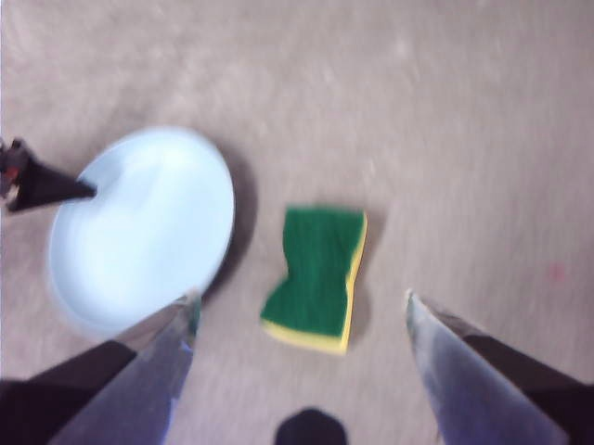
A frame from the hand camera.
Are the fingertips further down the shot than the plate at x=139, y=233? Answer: yes
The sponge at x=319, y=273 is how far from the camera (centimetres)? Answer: 31.1
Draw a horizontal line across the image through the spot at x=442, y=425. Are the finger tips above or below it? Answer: above
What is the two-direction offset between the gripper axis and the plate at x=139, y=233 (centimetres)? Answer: 16.5 to the left, 9.2 down
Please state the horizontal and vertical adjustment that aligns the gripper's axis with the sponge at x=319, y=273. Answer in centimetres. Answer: 1.2 to the right, 7.7 down
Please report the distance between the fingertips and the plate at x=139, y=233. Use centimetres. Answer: 33.3
